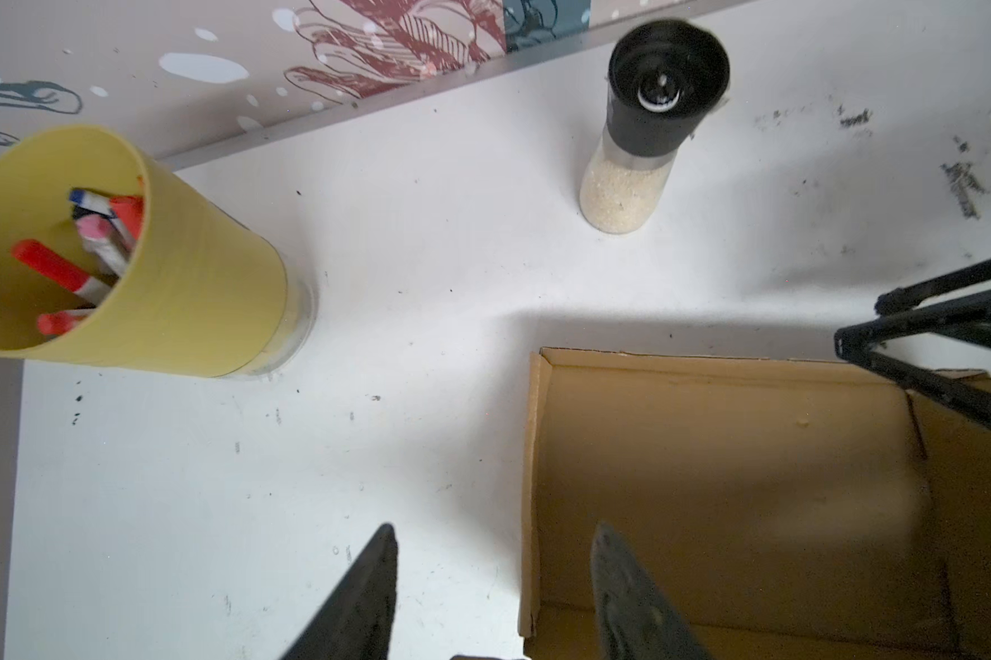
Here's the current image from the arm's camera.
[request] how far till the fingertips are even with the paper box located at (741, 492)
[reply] 12.2 cm
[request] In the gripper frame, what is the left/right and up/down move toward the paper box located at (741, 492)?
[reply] 17.6 cm to the right and 12.7 cm down
